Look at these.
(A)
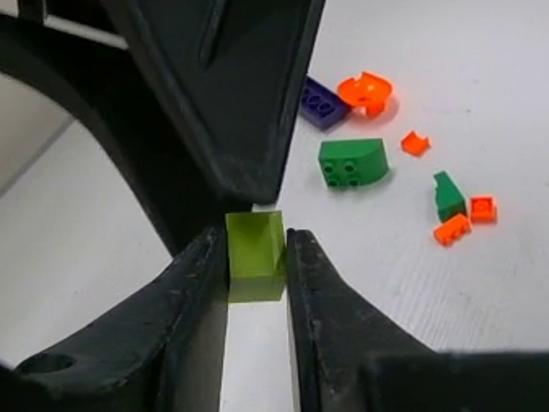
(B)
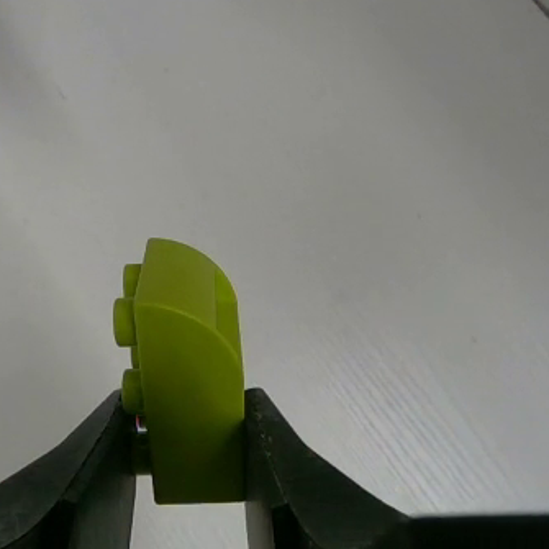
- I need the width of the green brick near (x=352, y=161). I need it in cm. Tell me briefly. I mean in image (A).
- 5.1 centimeters, roughly.
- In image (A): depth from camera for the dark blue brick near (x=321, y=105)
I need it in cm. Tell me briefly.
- It's about 55.7 centimeters away.
